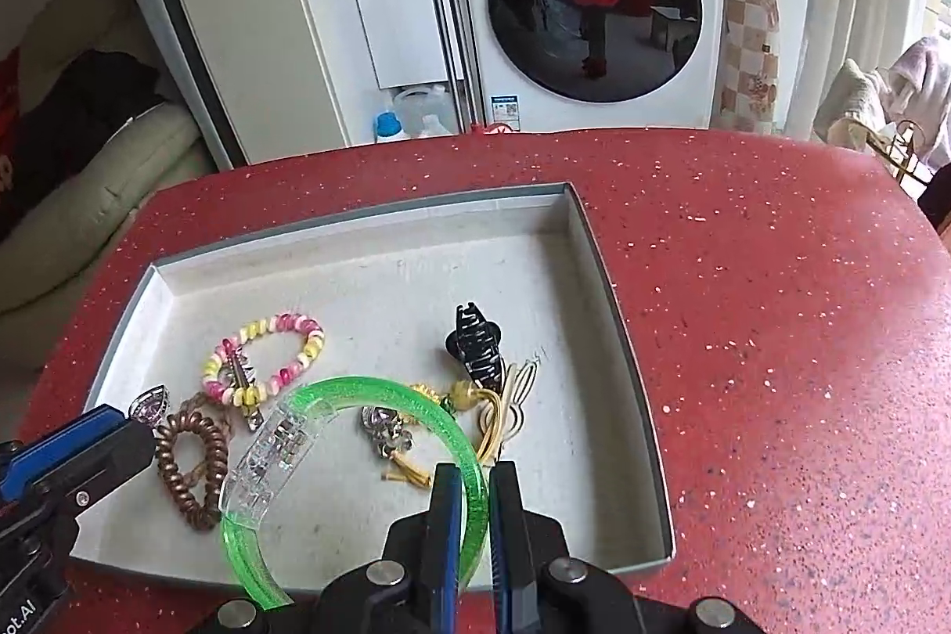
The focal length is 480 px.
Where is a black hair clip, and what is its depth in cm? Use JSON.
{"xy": [476, 340], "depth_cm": 21.6}
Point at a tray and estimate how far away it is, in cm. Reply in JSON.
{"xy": [385, 277], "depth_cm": 28.4}
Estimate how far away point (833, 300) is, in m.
0.232
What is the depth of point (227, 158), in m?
0.969
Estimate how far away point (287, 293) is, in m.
0.290
